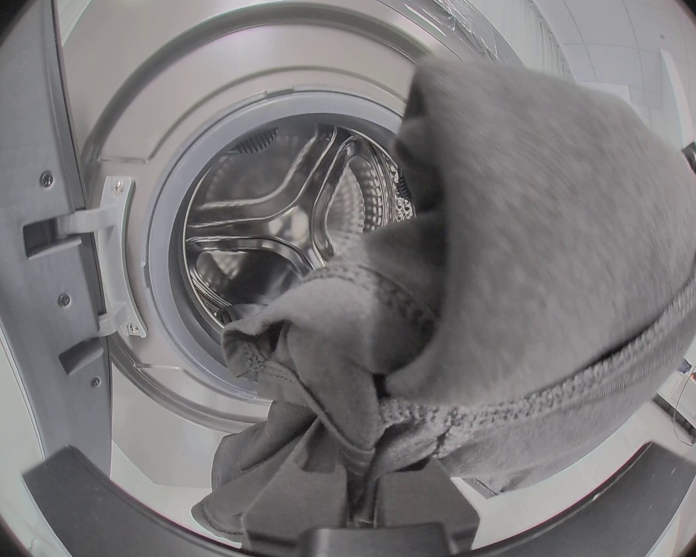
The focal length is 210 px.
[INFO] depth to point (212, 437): 8.2 inches
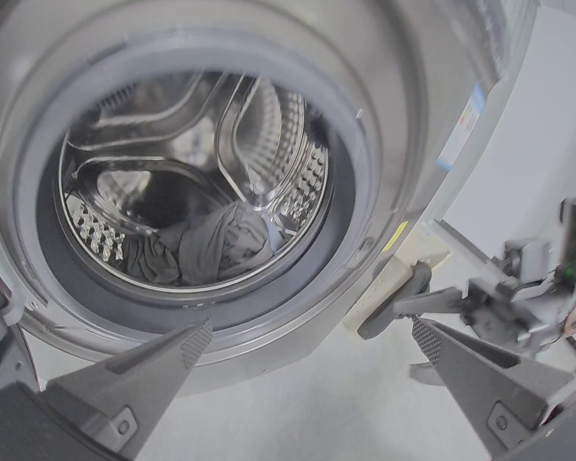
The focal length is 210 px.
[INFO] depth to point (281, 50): 3.4 inches
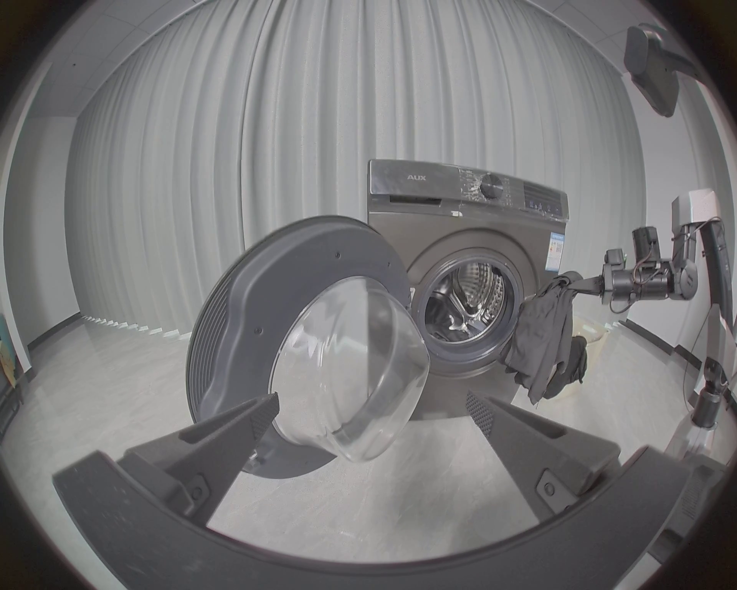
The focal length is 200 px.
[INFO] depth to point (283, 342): 8.2 inches
